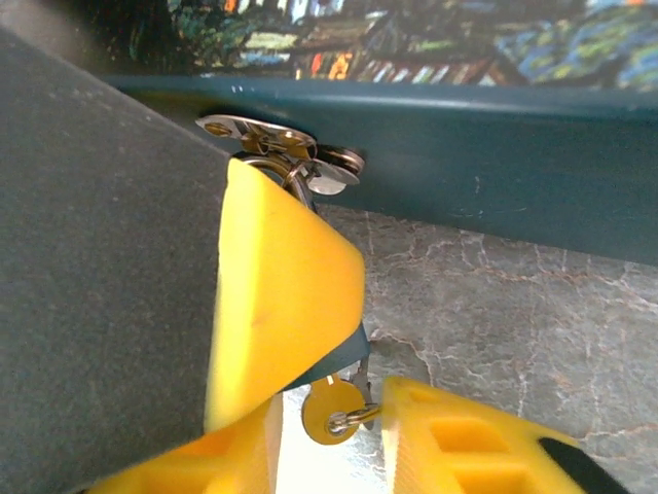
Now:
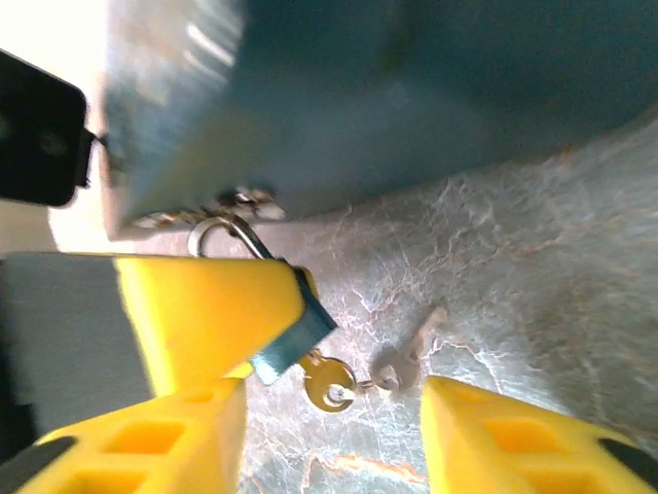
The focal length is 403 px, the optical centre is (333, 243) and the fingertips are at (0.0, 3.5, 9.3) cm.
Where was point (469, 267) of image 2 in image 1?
[441, 274]
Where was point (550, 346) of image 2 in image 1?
[496, 357]
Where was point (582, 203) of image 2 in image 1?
[561, 257]
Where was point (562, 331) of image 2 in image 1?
[511, 348]
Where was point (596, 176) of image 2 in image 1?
[579, 243]
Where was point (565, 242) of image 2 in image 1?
[538, 281]
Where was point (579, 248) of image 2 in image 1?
[547, 289]
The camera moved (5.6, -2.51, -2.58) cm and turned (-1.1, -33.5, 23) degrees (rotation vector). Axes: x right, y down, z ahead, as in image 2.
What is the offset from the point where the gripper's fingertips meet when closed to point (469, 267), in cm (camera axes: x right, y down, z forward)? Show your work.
Same point in image 1: (441, 274)
Lens distortion: small
Without the rotation = (441, 274) rotated by (1.1, 33.5, -23) degrees = (784, 151)
Disparity in x = 784 − 469 = 315 px
Pixels from centre = 784 − 333 = 451 px
Depth = (focal length × move right − pixels from centre × move ahead) ÷ disparity = (403 × 5.6 − 451 × (-2.58)) ÷ 315 = (2256.8 − (-1163.58)) ÷ 315 = 3420.38 ÷ 315 = 10.9 cm
Right of the camera = (x − centre x) × depth ÷ focal length = (469 − 333) × 10.9 ÷ 403 = 3.7 cm
Down from the camera = (y − centre y) × depth ÷ focal length = (267 − 243) × 10.9 ÷ 403 = 0.6 cm
Offset = (right, down, depth) − fingertips = (3.7, 0.6, 10.9) − (0.0, 3.5, 9.3) = (3.7, -2.9, 1.6) cm
Would the fingertips close on that exact spot? no
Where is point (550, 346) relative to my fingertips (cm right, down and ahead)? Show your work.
Same point in image 1: (496, 357)
Lens distortion: small
Without the rotation = (496, 357) rotated by (1.1, 33.5, -23) degrees = (979, 232)
Disparity in x = 979 − 550 = 429 px
Pixels from centre = 979 − 333 = 646 px
Depth = (focal length × move right − pixels from centre × move ahead) ÷ disparity = (403 × 5.6 − 646 × (-2.58)) ÷ 429 = (2256.8 − (-1666.68)) ÷ 429 = 3923.48 ÷ 429 = 9.1 cm
Right of the camera = (x − centre x) × depth ÷ focal length = (550 − 333) × 9.1 ÷ 403 = 4.9 cm
Down from the camera = (y − centre y) × depth ÷ focal length = (346 − 243) × 9.1 ÷ 403 = 2.3 cm
Offset = (right, down, depth) − fingertips = (4.9, 2.3, 9.1) − (0.0, 3.5, 9.3) = (4.9, -1.2, -0.2) cm
Would the fingertips close on that exact spot? maybe
